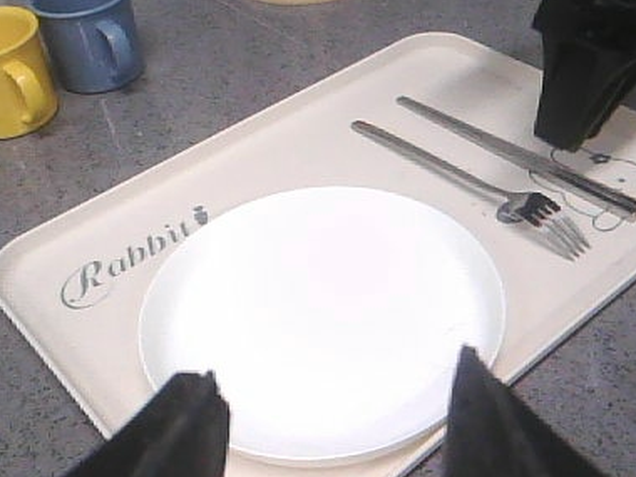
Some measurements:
**Question:** So how far away from us is the point at x=494, y=317 in this picture (m)?
**Answer:** approx. 0.400m

**Question:** Find the distance between the point at x=114, y=266 and the point at x=138, y=15. Report lengths in m.
**Answer:** approx. 0.321m

**Question:** Depth reading at the point at x=444, y=255 (m)?
**Answer:** approx. 0.442m

**Question:** For this image, is the point at x=387, y=303 less than 0.3m away from the camera? Reply YES or NO.
**Answer:** NO

**Question:** Judging by depth only, is the point at x=138, y=15 nearer to the viewer than the point at x=566, y=380? Reply YES or NO.
**Answer:** NO

